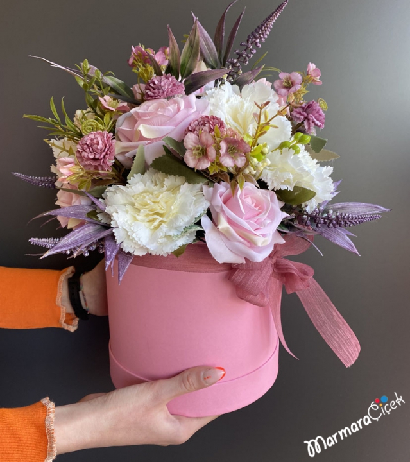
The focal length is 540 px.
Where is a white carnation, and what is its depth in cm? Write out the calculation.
Location: (154, 213)
Opposite edges: (102, 219), (208, 204)
Span in pixels = √((208 − 102)² + (219 − 204)²) = 107 px
True span ≈ 9.6 cm
Distance = focal length × true span / span in pixels = 540 × 9.6 / 107 = 48.4 cm
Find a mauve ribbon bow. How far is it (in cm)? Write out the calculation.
Location: (306, 289)
Opposite edges: (247, 261), (358, 352)
Span in pixels = √((358 − 247)² + (352 − 261)²) = 144 px
True span ≈ 15.3 cm
Distance = focal length × true span / span in pixels = 540 × 15.3 / 144 = 57.4 cm
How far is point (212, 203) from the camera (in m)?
0.484
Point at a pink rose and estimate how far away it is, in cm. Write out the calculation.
Location: (155, 126)
Opposite edges: (115, 149), (204, 99)
Span in pixels = √((204 − 115)² + (149 − 99)²) = 102 px
True span ≈ 9.4 cm
Distance = focal length × true span / span in pixels = 540 × 9.4 / 102 = 49.8 cm
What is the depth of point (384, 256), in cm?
79.6
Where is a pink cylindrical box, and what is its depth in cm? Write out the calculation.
Location: (190, 330)
Opposite edges: (106, 275), (272, 384)
Span in pixels = √((272 − 106)² + (384 − 275)²) = 199 px
True span ≈ 20.5 cm
Distance = focal length × true span / span in pixels = 540 × 20.5 / 199 = 55.6 cm
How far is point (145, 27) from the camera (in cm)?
69.1
